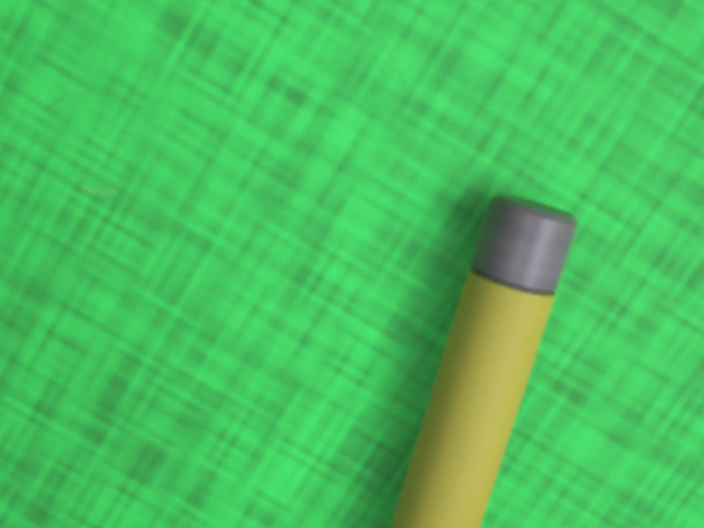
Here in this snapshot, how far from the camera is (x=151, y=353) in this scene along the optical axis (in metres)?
0.19

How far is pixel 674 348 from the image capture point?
0.628 ft

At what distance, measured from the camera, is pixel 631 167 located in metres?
0.18

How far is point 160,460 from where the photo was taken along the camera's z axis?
195 millimetres

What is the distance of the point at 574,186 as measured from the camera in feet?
0.61

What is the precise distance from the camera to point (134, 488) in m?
0.20

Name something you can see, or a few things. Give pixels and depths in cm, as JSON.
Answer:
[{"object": "marker", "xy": [448, 486], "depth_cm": 18.0}]

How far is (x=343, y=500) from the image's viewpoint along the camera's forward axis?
0.646 ft
